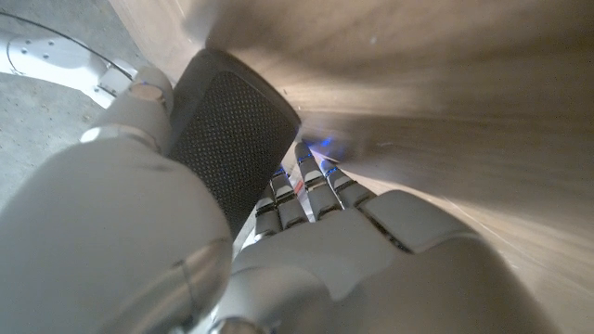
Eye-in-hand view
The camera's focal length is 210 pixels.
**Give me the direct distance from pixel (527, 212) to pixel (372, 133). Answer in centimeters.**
Roughly 5.8 cm

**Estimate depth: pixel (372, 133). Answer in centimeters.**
Roughly 9.4 cm

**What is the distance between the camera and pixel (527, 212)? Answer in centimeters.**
Roughly 7.3 cm

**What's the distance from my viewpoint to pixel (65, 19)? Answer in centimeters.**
Roughly 73.9 cm

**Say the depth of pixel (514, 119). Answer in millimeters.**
Roughly 45 mm

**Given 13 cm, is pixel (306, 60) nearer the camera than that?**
Yes

